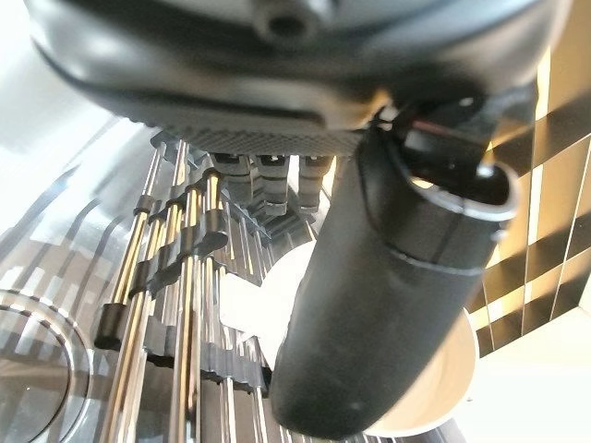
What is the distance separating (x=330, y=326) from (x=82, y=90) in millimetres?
74

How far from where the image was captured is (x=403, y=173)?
0.165 ft

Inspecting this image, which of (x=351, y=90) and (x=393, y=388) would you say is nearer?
(x=351, y=90)

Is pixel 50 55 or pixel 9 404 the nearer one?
pixel 50 55

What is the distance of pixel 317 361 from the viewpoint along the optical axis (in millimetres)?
79

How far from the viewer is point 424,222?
0.049 meters

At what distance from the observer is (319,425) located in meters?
0.093

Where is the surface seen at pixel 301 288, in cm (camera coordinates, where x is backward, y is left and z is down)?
(-8.6, 0.2, 1.7)

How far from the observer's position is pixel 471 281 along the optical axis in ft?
0.200

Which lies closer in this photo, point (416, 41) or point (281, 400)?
point (416, 41)

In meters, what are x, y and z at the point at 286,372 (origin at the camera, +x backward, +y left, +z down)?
(-0.091, 0.007, 0.045)

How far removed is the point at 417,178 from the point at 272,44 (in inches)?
1.37

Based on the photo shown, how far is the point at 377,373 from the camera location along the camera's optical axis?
7.4 centimetres

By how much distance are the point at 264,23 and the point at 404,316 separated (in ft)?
0.200

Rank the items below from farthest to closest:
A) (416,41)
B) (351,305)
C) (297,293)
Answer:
(297,293) > (351,305) > (416,41)

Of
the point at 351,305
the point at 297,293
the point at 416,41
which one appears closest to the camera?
the point at 416,41

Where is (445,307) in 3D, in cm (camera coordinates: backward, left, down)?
(-6.3, -3.0, 1.6)

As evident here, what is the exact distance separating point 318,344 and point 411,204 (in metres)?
0.047

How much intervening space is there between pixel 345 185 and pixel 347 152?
18 millimetres

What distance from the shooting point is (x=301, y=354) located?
0.083 meters

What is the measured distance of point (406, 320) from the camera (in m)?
0.063

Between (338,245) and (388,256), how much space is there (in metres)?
0.013

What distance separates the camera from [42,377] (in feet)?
0.439
